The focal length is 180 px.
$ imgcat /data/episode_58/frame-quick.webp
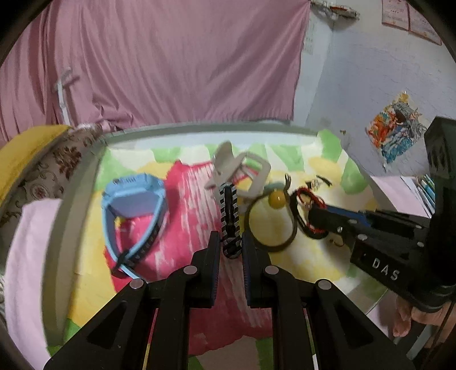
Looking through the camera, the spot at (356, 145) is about 81.8 cm away.
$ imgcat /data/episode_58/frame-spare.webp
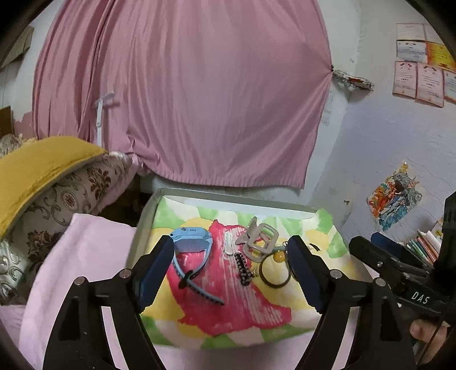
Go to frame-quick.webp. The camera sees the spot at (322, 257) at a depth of 13.5 cm.
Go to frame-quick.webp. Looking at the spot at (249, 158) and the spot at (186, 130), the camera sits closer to the spot at (249, 158).
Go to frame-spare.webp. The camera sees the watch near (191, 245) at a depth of 21.0 cm.
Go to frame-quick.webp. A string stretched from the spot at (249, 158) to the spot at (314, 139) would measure 17.1 cm.
